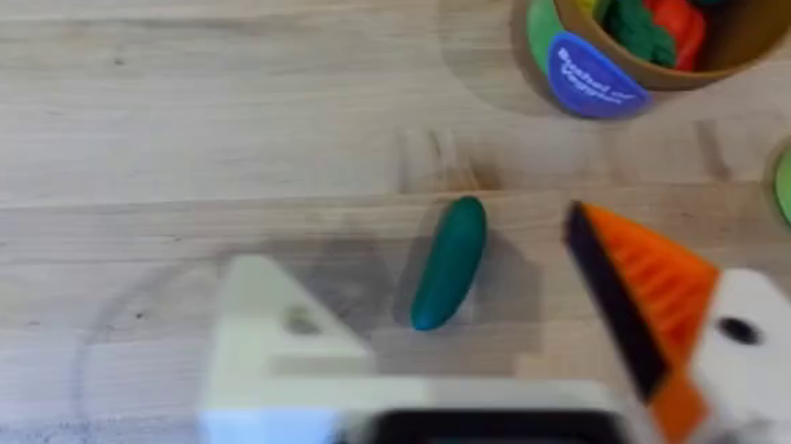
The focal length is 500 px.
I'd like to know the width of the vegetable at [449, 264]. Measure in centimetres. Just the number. 2.9
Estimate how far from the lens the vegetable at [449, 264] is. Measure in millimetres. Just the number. 311
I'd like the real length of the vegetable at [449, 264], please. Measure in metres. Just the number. 0.087
